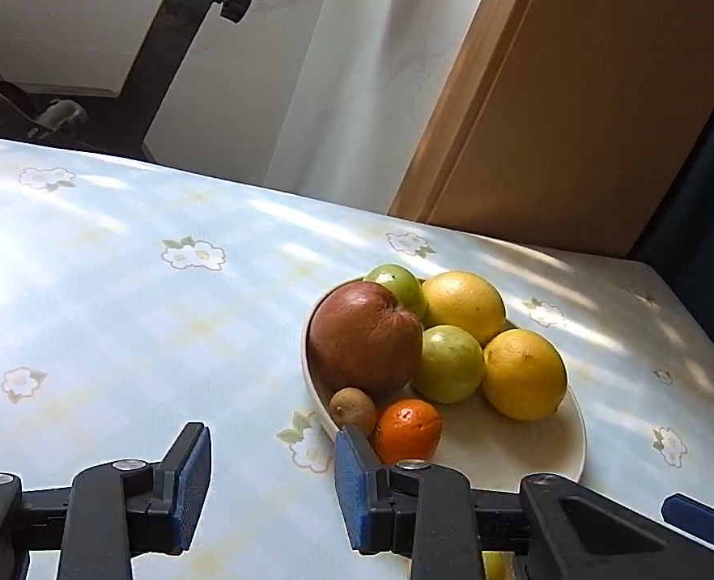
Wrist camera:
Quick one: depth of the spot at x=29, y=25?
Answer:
87.3 centimeters
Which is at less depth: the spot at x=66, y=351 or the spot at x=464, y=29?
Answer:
the spot at x=66, y=351
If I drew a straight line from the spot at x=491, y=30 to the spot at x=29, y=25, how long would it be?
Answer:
81.2 centimeters
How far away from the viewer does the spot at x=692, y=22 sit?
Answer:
51.9 centimeters
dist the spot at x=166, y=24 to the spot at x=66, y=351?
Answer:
55.6 centimeters
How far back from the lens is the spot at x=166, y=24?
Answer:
69.8 centimeters
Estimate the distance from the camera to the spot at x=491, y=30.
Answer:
51.2 centimeters
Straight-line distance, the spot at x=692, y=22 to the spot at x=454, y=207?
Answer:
33.6 centimeters
